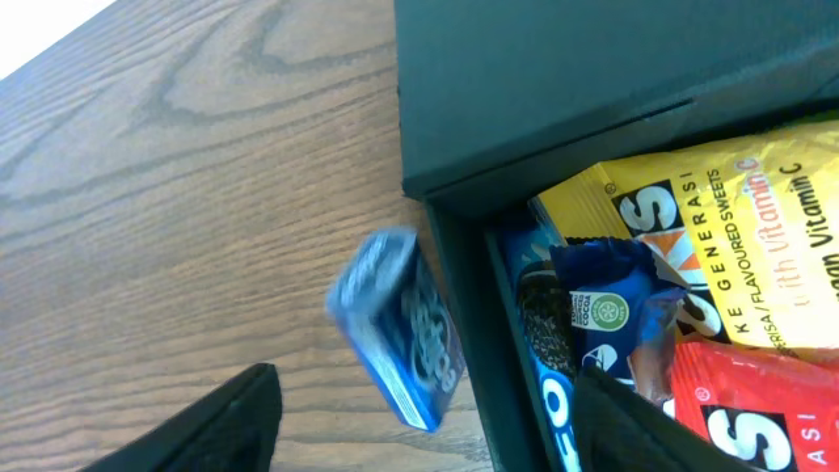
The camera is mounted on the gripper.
If you widened the canvas to add room next to the red packet at (755, 397) on the side away from the dark blue packet at (622, 283), which edge would you extend, left or right?
=> right
Does the dark blue packet at (622, 283) lie within pixel columns width / 2 to width?
=> yes
Imagine arms parked at each side of the frame. Which arm, left or right, would need to stretch less to reach the red packet at (755, 397)?
=> right
